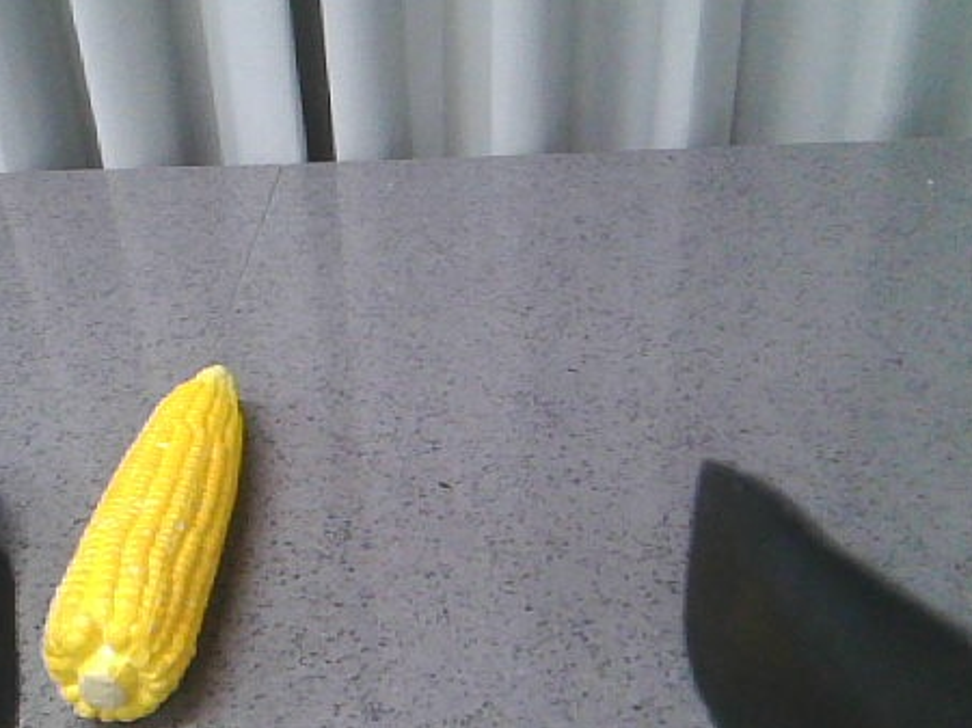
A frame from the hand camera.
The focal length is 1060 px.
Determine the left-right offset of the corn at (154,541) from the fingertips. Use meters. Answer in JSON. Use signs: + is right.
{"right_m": -0.068}

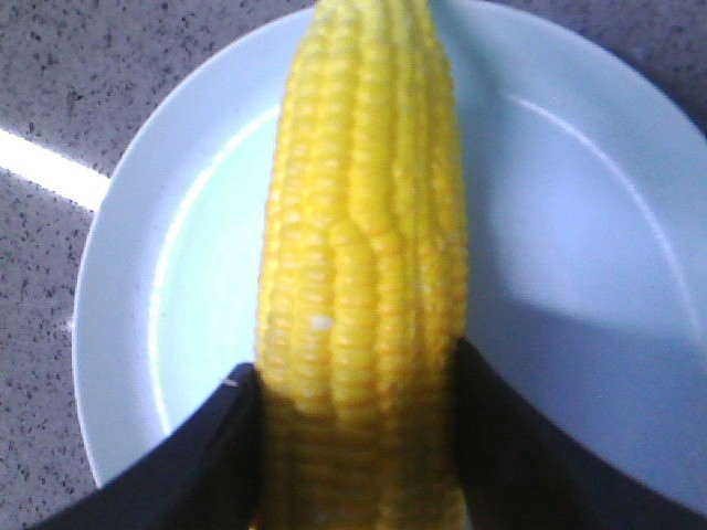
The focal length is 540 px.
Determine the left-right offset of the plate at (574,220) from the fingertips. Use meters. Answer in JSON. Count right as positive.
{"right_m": 0.051}

